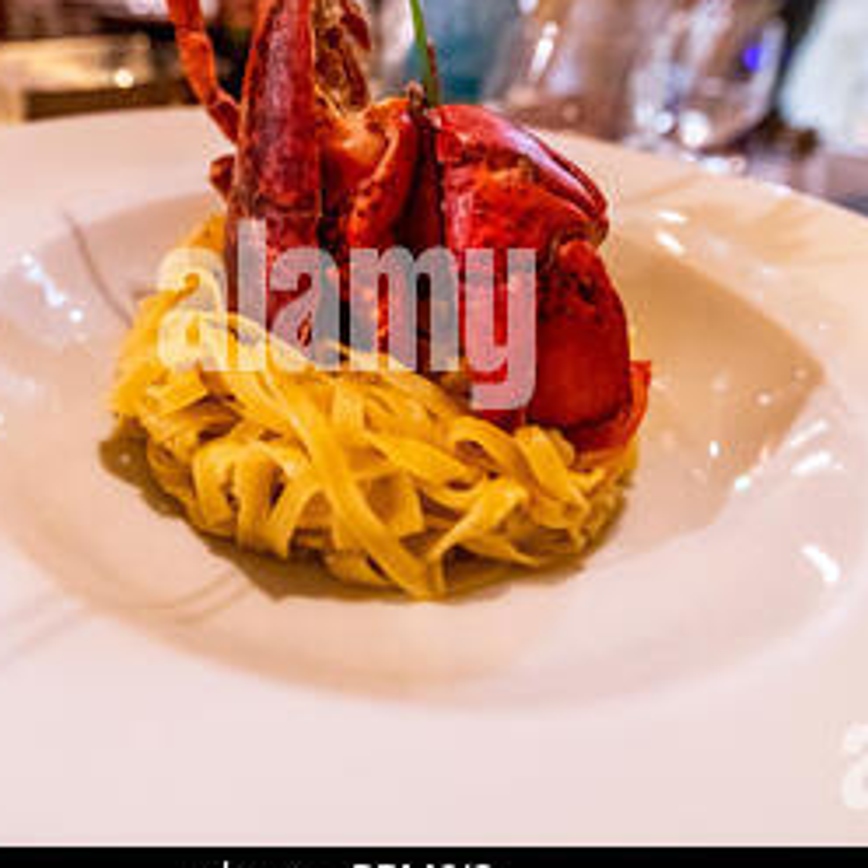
camera depth of the tagliatelle pasta - 27.0 cm.
